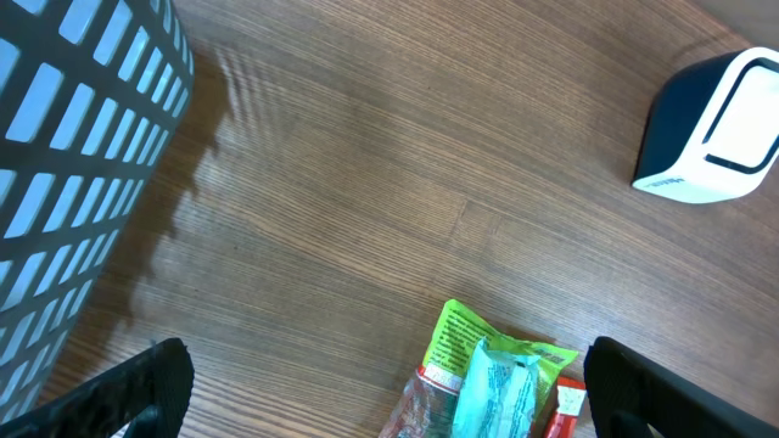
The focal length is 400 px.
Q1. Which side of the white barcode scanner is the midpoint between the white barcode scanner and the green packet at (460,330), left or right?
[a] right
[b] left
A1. b

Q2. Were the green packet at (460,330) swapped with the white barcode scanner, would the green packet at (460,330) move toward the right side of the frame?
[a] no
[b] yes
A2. b

